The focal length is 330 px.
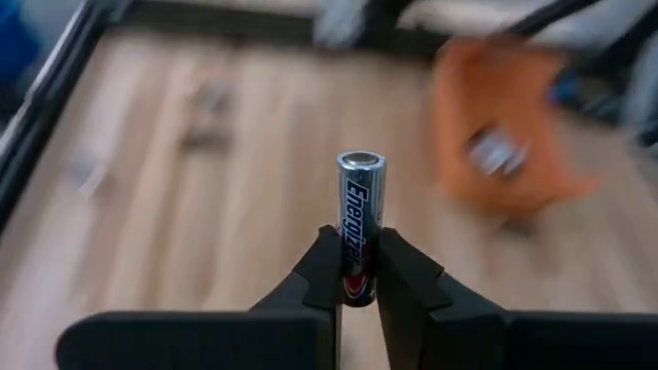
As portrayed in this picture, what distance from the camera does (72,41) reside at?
15.10 inches

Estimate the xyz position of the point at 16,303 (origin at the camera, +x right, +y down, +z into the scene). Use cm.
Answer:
(-24.9, 9.2, 26.2)

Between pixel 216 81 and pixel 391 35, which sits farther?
pixel 391 35

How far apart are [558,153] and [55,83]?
22.01 inches

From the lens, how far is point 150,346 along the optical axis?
0.035m

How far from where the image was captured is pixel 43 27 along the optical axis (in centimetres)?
39.1

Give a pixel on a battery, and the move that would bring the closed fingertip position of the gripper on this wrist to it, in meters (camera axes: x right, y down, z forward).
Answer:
(359, 220), offset (-0.002, -0.010, -0.014)

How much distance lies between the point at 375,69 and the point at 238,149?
0.733ft

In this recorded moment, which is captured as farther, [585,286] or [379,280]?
[585,286]

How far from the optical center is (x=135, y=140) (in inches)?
13.72

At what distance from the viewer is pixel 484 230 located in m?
0.357

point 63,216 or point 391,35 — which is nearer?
point 63,216

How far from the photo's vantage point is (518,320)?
3.7 centimetres

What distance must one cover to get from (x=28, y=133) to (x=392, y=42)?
437 mm

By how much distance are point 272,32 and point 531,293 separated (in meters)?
0.437

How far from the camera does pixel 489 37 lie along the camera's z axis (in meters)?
0.404

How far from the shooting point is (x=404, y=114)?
42.3 centimetres

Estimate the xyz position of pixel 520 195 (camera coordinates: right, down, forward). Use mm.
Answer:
(194, 8, 338)
